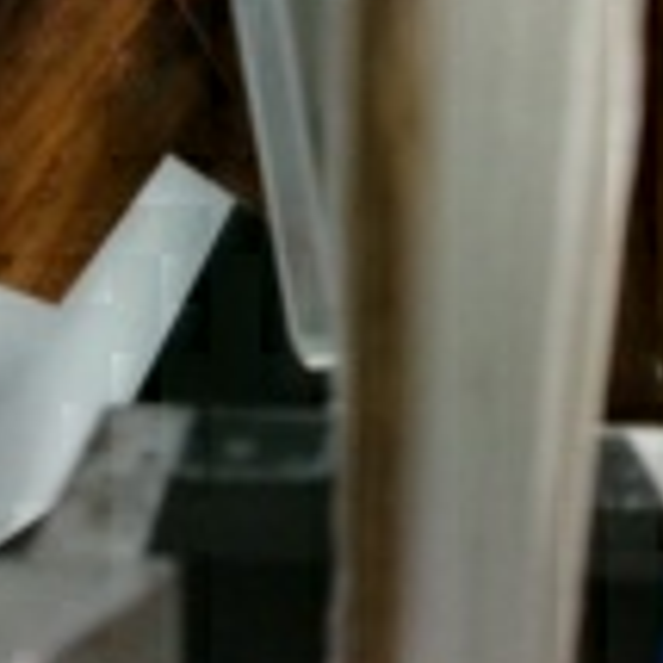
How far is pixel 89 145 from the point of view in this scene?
318mm

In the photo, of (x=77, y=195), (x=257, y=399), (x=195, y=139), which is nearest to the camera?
(x=77, y=195)

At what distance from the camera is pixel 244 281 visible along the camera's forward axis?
24.52 inches

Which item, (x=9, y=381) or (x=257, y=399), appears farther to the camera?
(x=257, y=399)

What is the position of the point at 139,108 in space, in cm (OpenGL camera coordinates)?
(-6.6, 7.7, -33.3)

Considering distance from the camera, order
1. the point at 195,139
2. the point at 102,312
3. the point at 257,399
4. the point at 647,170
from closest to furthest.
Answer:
the point at 647,170 < the point at 195,139 < the point at 102,312 < the point at 257,399

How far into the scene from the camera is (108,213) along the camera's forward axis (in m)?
0.35

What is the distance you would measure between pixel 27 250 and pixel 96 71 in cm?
6.4

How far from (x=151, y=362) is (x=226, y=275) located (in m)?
0.09

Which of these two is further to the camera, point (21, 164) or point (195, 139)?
point (195, 139)

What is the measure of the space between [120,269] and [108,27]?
15.7cm

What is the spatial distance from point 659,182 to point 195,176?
25.9cm

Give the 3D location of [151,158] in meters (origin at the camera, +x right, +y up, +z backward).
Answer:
(-0.067, 0.065, -0.357)

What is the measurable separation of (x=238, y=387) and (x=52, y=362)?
9.91 inches

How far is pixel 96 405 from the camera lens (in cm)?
48.5

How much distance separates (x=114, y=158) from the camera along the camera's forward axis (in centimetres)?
33.5

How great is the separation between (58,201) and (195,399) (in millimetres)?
297

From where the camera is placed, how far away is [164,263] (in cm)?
47.3

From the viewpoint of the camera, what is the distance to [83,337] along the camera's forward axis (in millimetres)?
435

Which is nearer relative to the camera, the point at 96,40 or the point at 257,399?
the point at 96,40

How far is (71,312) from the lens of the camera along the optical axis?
1.348 feet

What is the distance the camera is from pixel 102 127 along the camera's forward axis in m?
0.32

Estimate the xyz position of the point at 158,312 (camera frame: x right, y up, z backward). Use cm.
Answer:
(-9.1, 1.0, -50.0)
